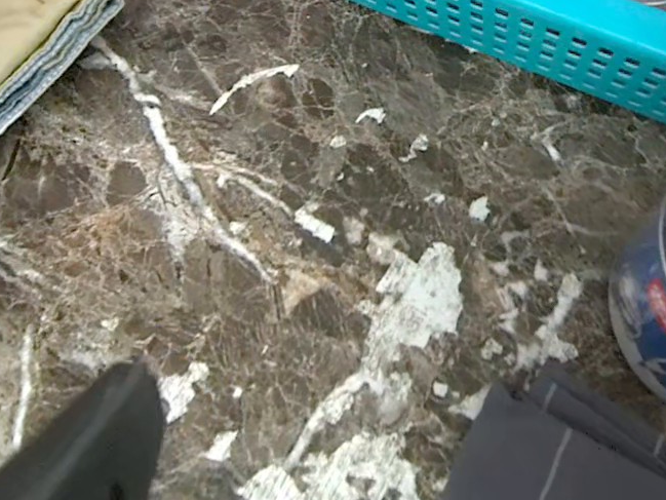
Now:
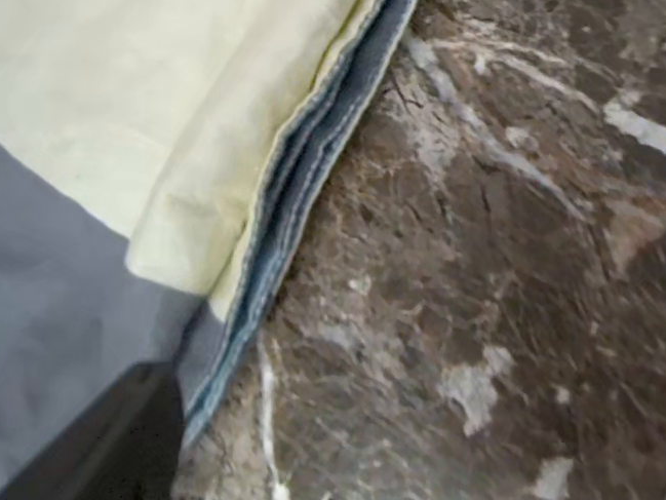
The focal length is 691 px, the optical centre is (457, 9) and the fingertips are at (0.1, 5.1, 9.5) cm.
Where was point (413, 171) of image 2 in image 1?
[162, 248]
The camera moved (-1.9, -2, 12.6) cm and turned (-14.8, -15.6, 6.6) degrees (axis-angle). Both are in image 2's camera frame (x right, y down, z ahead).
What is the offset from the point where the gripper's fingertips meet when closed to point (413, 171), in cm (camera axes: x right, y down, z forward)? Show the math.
In image 1: (162, 248)
Lens distortion: small, but non-square pixels can throw off triangulation
Depth by eye ≈ 18.4 cm
Right of the camera ≈ -1.2 cm
Down from the camera ≈ 4.0 cm
Offset = (right, down, depth) − fingertips = (-1.2, 4.0, 18.4) − (0.1, 5.1, 9.5) = (-1.3, -1.1, 8.9) cm
Between the fingers? no
